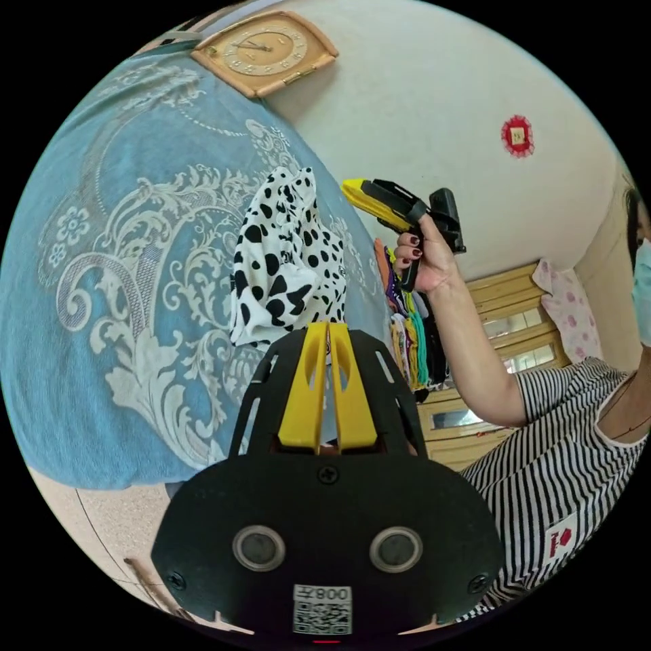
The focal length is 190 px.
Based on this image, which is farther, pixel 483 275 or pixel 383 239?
pixel 483 275

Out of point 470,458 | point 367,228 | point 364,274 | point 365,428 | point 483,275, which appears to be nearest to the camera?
point 365,428

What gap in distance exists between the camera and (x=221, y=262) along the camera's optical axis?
243 mm

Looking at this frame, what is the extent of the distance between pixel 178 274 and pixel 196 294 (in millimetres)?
35

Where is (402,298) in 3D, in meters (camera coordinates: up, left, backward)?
(0.232, -0.529, -1.266)

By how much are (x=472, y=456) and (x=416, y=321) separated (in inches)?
76.82

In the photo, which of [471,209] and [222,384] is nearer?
[222,384]

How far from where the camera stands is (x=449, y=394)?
190.9 cm

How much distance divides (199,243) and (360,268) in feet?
2.563

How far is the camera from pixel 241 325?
0.235 metres

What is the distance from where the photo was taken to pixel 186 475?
0.128 m

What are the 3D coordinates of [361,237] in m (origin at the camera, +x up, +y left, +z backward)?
(0.572, -0.207, -1.063)

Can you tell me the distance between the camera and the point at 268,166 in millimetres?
400

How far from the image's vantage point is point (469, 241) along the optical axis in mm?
1393

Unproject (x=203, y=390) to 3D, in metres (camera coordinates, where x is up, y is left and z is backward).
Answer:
(-0.063, 0.134, -0.178)

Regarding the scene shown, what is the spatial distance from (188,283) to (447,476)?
277 millimetres

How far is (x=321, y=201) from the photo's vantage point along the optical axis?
65.2 cm

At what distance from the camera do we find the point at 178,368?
162 mm

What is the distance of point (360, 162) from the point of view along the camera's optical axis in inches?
32.19

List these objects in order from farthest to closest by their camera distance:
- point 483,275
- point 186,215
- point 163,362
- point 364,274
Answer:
1. point 483,275
2. point 364,274
3. point 186,215
4. point 163,362

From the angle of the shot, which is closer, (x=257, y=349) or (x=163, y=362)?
(x=163, y=362)

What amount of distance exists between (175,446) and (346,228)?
3.231 feet

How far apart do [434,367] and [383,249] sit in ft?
3.340
